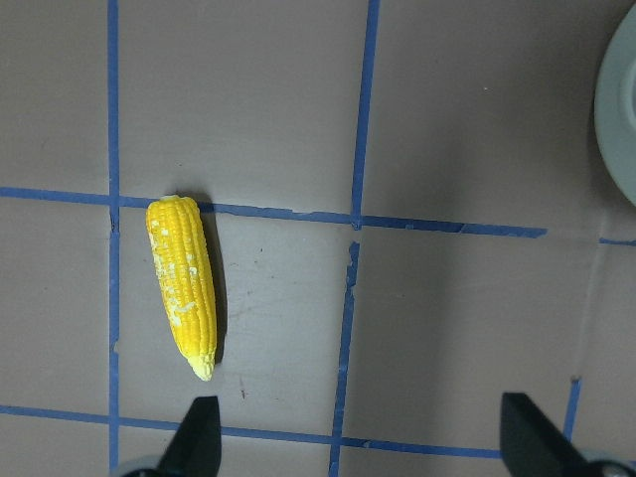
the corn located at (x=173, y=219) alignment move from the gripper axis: 144 millimeters to the left / 48 millimeters up.
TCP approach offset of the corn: 250 millimeters.
